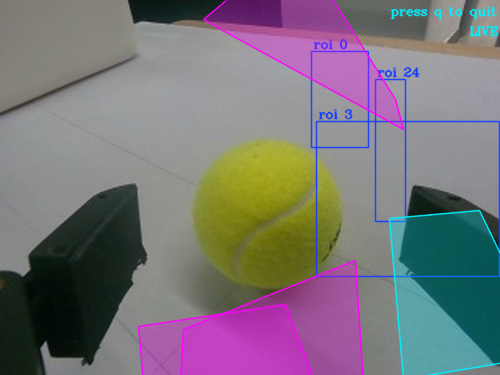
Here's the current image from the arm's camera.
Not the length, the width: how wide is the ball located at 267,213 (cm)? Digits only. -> 6.2
